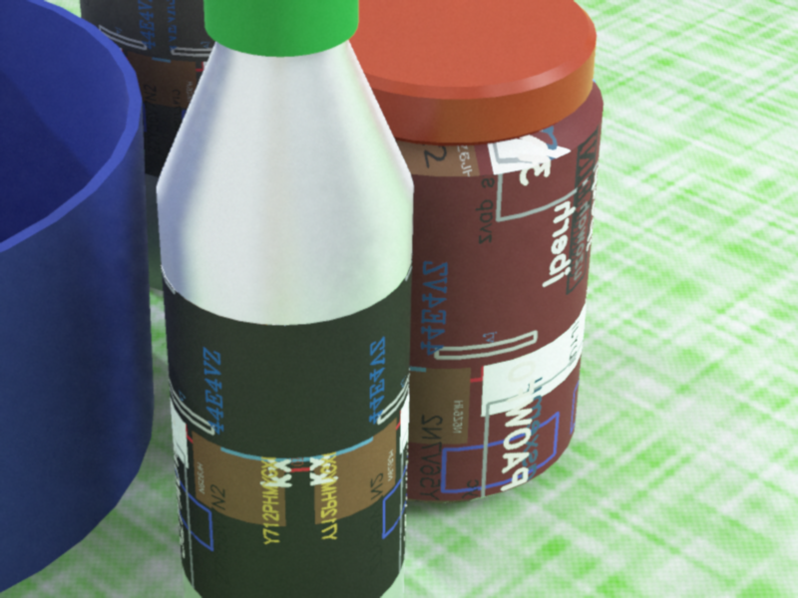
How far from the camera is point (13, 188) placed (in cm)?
53.7

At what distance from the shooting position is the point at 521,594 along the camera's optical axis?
0.447 meters

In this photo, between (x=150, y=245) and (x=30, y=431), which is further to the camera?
(x=150, y=245)

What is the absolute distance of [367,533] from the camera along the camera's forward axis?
0.408 meters

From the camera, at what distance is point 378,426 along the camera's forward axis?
1.293 ft

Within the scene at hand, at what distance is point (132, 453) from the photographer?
475mm

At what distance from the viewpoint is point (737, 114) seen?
25.58 inches

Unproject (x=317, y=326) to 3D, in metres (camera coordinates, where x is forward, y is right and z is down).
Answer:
(0.370, -0.016, 0.006)

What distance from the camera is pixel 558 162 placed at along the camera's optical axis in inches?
16.57

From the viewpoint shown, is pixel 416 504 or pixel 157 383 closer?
pixel 416 504

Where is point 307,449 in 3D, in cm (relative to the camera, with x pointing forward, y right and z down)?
(38.7, -1.9, 3.2)

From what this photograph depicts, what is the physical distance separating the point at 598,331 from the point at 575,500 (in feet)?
0.253

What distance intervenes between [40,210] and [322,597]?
17.8 centimetres

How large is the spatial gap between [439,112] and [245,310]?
7.1 centimetres

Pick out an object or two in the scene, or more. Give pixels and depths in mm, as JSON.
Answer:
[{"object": "jar", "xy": [490, 226], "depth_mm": 421}]

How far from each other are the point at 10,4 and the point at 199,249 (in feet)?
0.554

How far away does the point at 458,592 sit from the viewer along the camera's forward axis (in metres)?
0.447
